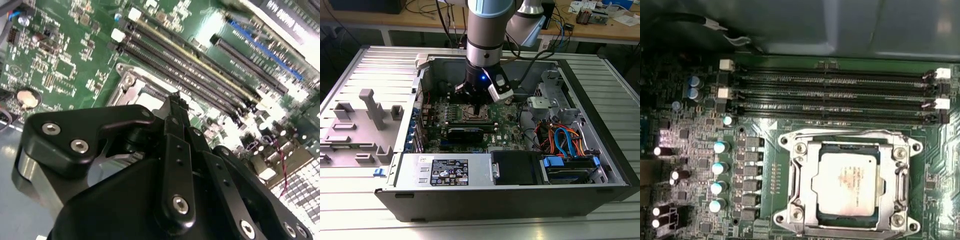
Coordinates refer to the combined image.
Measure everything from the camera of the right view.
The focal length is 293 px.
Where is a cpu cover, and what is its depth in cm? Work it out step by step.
Pixel: (801, 172)
Opposite edges: (789, 181), (907, 186)
Apparent span = √((907 - 789)² + (186 - 181)²) = 118 px
True span ≈ 8.2 cm
Depth = focal length × true span / apparent span = 293 × 8.2 / 118 = 20.4 cm
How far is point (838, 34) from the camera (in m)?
0.180
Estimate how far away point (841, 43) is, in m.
0.192
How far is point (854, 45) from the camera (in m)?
0.194
